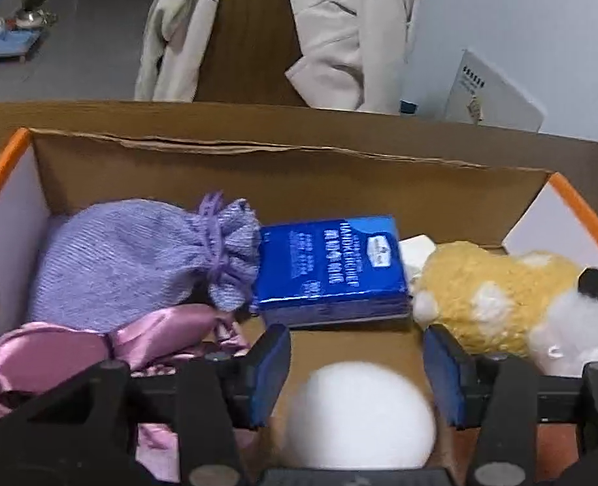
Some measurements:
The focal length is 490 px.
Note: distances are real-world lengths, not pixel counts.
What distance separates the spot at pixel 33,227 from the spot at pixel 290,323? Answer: around 14.9 centimeters
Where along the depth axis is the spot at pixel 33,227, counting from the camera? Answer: around 24.0 centimeters
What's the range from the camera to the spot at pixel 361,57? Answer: around 86.8 centimeters
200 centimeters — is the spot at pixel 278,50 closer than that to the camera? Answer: yes
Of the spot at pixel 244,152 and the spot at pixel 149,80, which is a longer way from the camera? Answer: the spot at pixel 149,80
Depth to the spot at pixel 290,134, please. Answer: around 41.0 centimeters
